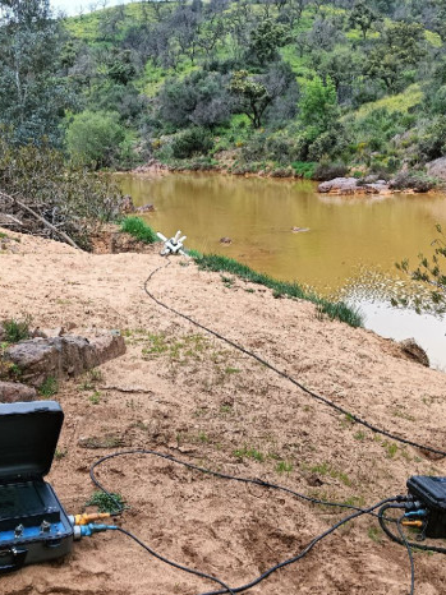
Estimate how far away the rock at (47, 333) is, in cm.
517.2
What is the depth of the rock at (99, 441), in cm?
374.0
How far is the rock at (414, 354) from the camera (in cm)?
689.1
